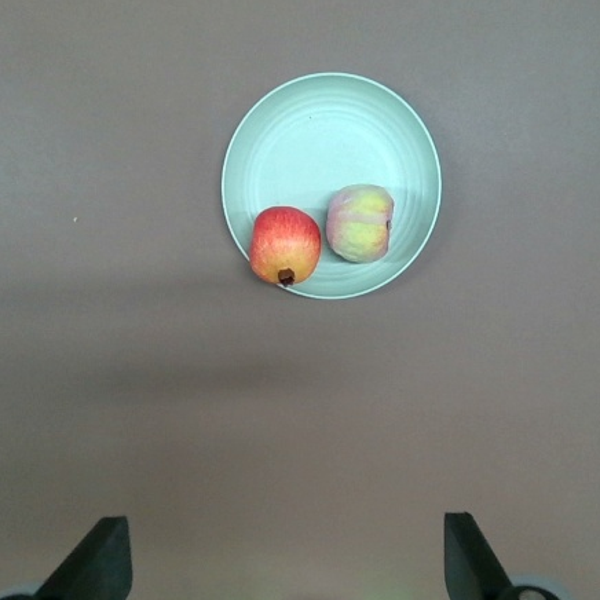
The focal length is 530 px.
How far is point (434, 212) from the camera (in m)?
0.547
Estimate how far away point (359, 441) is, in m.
0.630
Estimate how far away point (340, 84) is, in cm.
52.6
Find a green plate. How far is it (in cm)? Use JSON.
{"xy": [329, 131], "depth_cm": 54.7}
